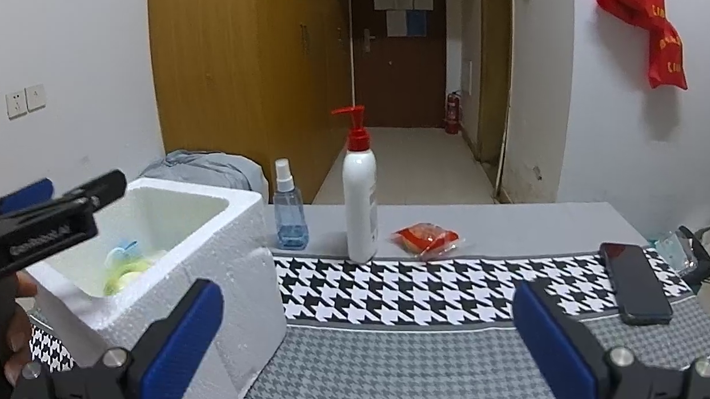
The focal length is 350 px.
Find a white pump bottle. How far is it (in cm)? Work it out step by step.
Position in the image: (361, 202)
Edge pixels: (342, 185), (376, 182)
Span in pixels = √((376 - 342)² + (185 - 182)²) = 34 px
Physical span ≈ 4.2 cm
Distance = focal length · physical span / span in pixels = 350 · 4.2 / 34 = 43.2 cm
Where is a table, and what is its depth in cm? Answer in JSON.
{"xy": [509, 219], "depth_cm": 54.4}
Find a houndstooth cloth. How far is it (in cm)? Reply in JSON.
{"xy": [424, 307], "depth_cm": 37.5}
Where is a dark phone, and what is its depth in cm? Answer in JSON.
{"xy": [635, 287], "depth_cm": 33.6}
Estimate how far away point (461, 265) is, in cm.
44.1
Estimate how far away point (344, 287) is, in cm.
41.6
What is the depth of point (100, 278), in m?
0.26
